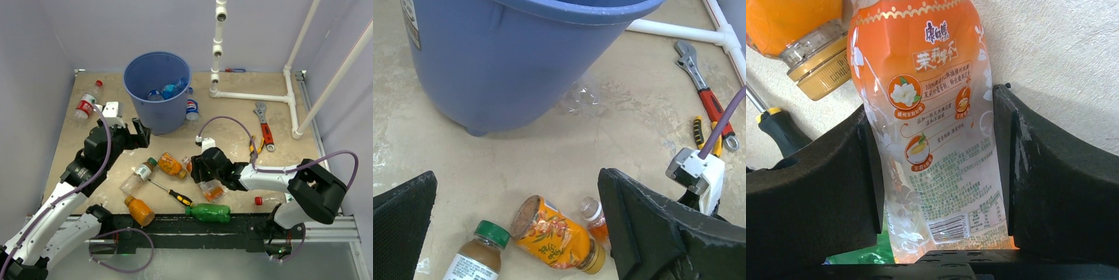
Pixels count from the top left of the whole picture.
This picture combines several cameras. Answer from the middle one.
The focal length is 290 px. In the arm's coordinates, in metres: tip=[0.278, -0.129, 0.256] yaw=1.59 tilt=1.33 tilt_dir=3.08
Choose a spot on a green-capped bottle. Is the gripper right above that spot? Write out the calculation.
Green-capped bottle: at (474, 260)
Where the gripper would land: (473, 228)
Gap right in the picture ≈ 0.000 m
Gap up in the picture ≈ -0.036 m
Picture right, in the arm's axes = (cos(yaw), sin(yaw)) = (cos(1.59), sin(1.59)) = (-0.019, 1.000)
Picture up, in the arm's axes = (-sin(yaw), cos(yaw)) = (-1.000, -0.019)
Move = gap right × picture right + gap up × picture up = 0.000 × (-0.019, 1.000) + (-0.036) × (-1.000, -0.019) = (0.036, 0.001) m
Goal = tip + move = (0.278, -0.129) + (0.036, 0.001) = (0.314, -0.128) m
Distance to move = √(0.036² + 0.001²) = 0.036 m
Lined up (within 0.02 m)? 0.036 ≥ 0.02, so no
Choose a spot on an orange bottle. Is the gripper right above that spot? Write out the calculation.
Orange bottle: at (558, 233)
Where the gripper would land: (473, 228)
Gap right in the picture ≈ 0.092 m
Gap up in the picture ≈ -0.008 m
Picture right, in the arm's axes = (cos(yaw), sin(yaw)) = (cos(1.59), sin(1.59)) = (-0.019, 1.000)
Picture up, in the arm's axes = (-sin(yaw), cos(yaw)) = (-1.000, -0.019)
Move = gap right × picture right + gap up × picture up = 0.092 × (-0.019, 1.000) + (-0.008) × (-1.000, -0.019) = (0.006, 0.092) m
Goal = tip + move = (0.278, -0.129) + (0.006, 0.092) = (0.284, -0.037) m
Distance to move = √(0.006² + 0.092²) = 0.092 m
Lined up (within 0.02 m)? 0.092 ≥ 0.02, so no
